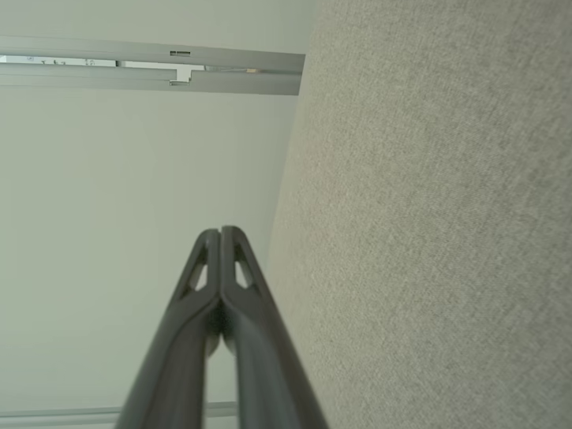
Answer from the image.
From the lens, the spot at (300, 255) is about 0.379 metres away.
In this image, the depth of the spot at (26, 151) is roughly 0.624 metres.
A straight line from the spot at (391, 251) to the spot at (189, 154) would be 0.567 metres long.
The z-distance from the camera to the spot at (374, 62) is 0.255 metres.
The depth at the spot at (536, 330) is 0.157 metres.
The depth at the spot at (391, 251) is 0.236 metres.
